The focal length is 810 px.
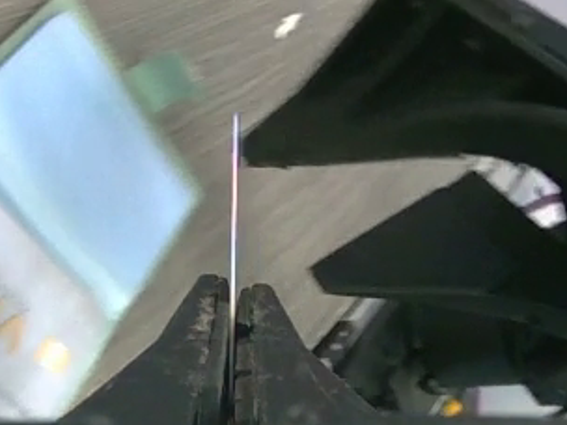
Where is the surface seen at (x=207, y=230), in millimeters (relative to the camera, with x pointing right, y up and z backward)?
(-34, -8, -357)

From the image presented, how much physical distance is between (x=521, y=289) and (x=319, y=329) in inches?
6.33

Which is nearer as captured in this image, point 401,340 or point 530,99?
point 530,99

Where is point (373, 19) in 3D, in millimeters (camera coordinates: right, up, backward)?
(28, 60, -254)

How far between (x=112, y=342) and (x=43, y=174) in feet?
0.231

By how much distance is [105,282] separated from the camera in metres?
0.294

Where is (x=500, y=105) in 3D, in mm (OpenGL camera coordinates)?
(55, 27, -207)

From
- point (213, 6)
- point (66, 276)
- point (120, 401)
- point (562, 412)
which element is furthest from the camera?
point (562, 412)

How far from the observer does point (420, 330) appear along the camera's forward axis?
0.466 metres

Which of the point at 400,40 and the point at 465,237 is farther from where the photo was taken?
the point at 465,237

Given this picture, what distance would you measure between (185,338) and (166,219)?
0.712 feet

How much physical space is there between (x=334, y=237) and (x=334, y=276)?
5.34 inches

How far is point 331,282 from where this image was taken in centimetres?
30.9

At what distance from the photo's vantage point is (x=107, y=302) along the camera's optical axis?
11.63 inches

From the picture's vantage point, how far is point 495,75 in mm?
224

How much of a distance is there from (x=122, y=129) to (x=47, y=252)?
0.189ft

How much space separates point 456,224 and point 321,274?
0.178 feet

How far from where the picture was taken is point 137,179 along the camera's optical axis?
30.8 cm

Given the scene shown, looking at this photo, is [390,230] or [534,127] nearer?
[534,127]

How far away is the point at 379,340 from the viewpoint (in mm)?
445

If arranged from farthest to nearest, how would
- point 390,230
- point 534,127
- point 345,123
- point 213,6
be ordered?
point 213,6, point 390,230, point 345,123, point 534,127

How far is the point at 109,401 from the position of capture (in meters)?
0.087

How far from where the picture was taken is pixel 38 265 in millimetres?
270
